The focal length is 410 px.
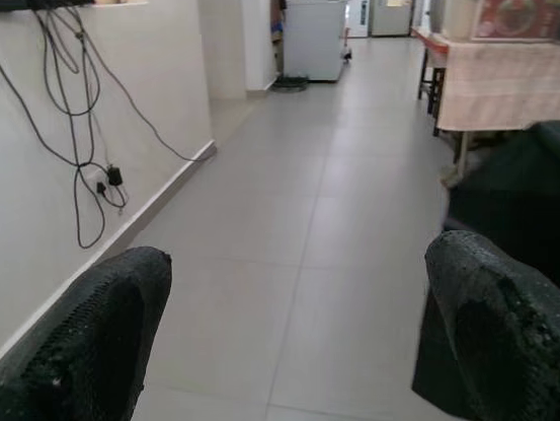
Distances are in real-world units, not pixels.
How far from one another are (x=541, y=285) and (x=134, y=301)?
73mm

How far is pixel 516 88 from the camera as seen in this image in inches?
39.89

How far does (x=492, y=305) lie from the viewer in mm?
74

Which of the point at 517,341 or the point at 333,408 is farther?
the point at 333,408

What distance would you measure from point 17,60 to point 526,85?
1215 millimetres

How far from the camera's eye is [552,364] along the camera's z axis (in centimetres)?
6.2

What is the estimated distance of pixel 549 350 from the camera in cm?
6.2

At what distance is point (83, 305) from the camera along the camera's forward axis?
0.07m

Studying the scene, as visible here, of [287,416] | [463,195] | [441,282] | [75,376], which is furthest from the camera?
[287,416]

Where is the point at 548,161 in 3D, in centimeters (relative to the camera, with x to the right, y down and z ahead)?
(25.0, -4.5, 39.0)

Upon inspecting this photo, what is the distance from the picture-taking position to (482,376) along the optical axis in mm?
76

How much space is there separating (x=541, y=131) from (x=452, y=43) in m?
0.70

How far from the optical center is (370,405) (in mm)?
901

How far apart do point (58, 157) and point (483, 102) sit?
112.8cm

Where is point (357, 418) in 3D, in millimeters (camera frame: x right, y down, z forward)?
(165, 441, 875)

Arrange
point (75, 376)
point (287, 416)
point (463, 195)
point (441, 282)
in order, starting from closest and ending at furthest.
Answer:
1. point (75, 376)
2. point (441, 282)
3. point (463, 195)
4. point (287, 416)

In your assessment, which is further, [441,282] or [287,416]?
[287,416]

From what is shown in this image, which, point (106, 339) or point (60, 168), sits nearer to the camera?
point (106, 339)

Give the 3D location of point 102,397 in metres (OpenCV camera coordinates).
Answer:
(-0.029, 0.030, 0.065)

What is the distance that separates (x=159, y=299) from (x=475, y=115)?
1.14 metres

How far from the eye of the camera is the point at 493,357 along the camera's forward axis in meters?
0.07

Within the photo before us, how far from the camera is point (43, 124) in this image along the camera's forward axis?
1.04m

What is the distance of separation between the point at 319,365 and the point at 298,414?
13.4cm
